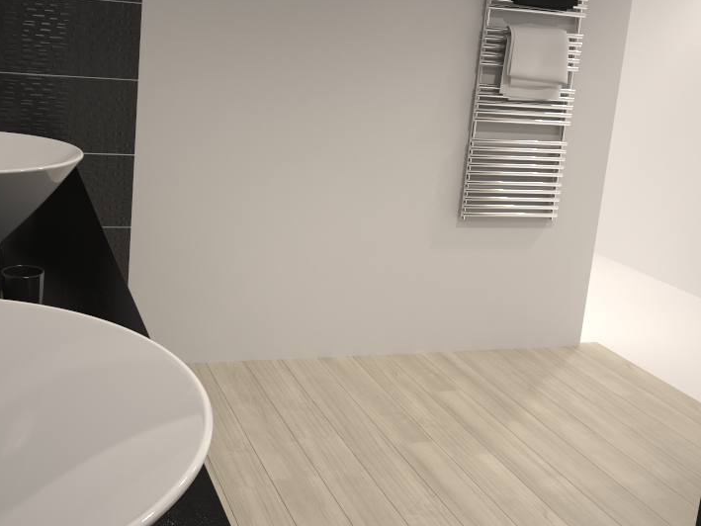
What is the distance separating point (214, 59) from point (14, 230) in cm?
142

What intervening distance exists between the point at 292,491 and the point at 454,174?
5.32ft

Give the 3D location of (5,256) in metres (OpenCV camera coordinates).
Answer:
(-0.73, -0.01, 1.83)

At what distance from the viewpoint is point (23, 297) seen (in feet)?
4.24

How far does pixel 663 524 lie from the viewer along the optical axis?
278cm

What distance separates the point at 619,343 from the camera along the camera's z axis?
437cm

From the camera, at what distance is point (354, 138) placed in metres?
3.54

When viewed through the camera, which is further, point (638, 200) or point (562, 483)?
point (638, 200)

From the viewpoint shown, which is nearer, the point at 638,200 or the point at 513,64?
the point at 513,64

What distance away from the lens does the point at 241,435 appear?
3008 mm

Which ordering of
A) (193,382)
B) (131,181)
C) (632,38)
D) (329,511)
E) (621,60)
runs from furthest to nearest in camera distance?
(632,38) → (621,60) → (131,181) → (329,511) → (193,382)

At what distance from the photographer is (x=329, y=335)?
3.75 m

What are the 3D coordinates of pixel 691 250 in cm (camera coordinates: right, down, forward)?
(202, -8, 537)

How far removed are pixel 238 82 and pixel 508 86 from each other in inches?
45.1

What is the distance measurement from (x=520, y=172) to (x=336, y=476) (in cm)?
165

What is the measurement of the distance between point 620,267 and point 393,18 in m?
3.04

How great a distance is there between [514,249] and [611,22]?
1.08 m

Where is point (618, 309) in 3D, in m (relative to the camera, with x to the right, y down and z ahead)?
(1.45, 0.25, 4.92)

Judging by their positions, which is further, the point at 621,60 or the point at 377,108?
the point at 621,60

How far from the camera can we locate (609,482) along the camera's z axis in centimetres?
299

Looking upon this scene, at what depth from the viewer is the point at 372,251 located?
3.72 m

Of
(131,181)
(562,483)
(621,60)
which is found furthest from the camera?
(621,60)

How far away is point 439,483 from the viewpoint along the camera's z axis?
285 centimetres
